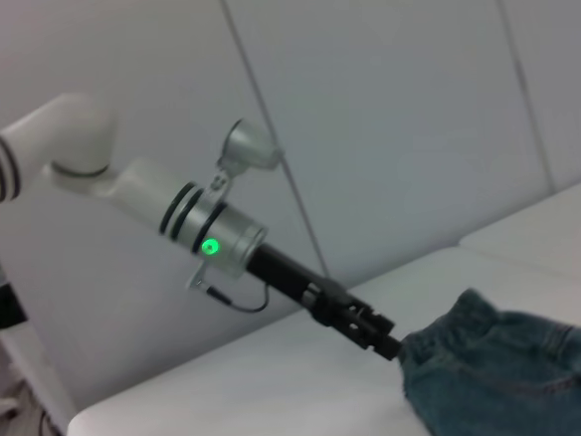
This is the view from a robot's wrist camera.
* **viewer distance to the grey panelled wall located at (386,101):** 34 inches
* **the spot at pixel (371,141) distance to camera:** 34 inches
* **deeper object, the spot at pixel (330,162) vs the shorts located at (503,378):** the spot at pixel (330,162)
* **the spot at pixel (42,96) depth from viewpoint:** 30 inches
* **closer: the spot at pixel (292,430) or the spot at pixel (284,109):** the spot at pixel (292,430)
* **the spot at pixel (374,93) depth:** 34 inches
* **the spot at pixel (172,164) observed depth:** 32 inches
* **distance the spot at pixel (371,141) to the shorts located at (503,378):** 17 inches
